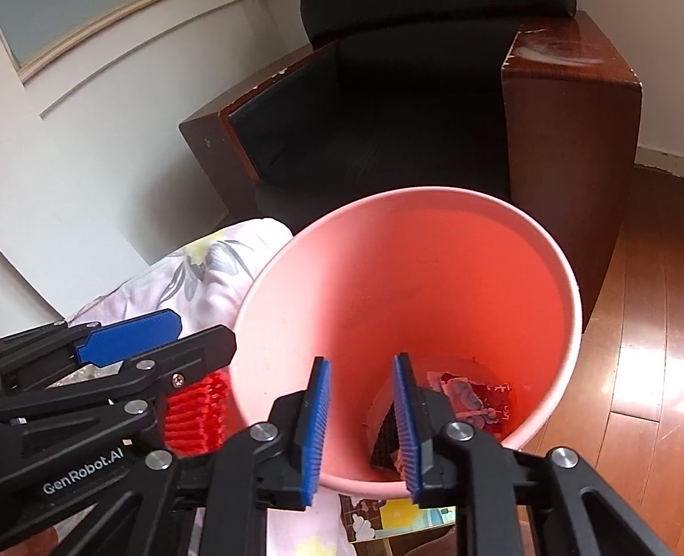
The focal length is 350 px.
Tell me the distance between the spot at (333, 338) and the spot at (541, 295). I need it in m. No need to be exact.
A string stretched from the spot at (333, 338) to the spot at (541, 295) would measure 0.20 m.

From the camera's point of view, is the spot at (545, 124) more than 0.8 m away?
no

Checking: how far is the spot at (362, 511) from my camera right now? I need it in m. No need to be exact.
Along the camera's viewing axis, the spot at (362, 511) is 0.32 m out.

What's the distance to the spot at (191, 361) from the camera position? I need it in m. No need to be exact.
Judging by eye, the spot at (191, 361) is 0.12 m from the camera.

Using depth, how far is the spot at (191, 361) from the spot at (358, 13)? I need it in m. No need to be exact.
The distance separating the spot at (191, 361) and the spot at (358, 13) is roughly 1.04 m.

Give the depth of the spot at (358, 13) relative to the camera. I need it in m. No need to be exact.
In this image, the depth of the spot at (358, 13) is roughly 0.79 m.

